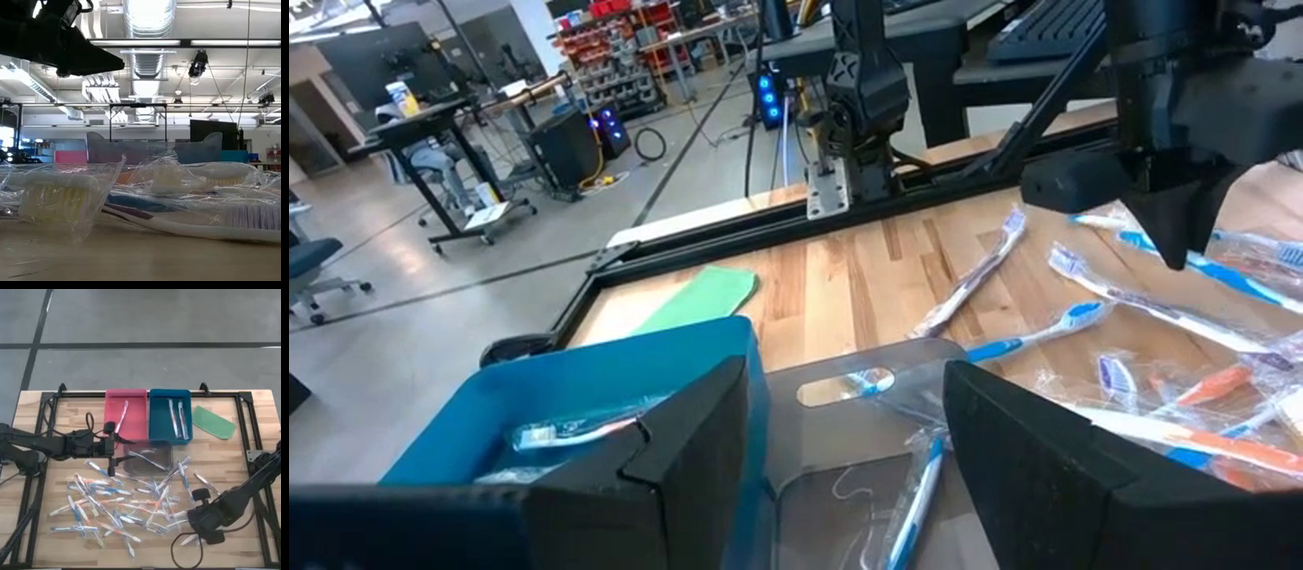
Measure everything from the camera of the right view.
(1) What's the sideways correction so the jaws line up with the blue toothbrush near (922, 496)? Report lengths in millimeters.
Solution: Right: 56mm
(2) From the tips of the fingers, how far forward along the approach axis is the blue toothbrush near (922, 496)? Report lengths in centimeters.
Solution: 13.0cm
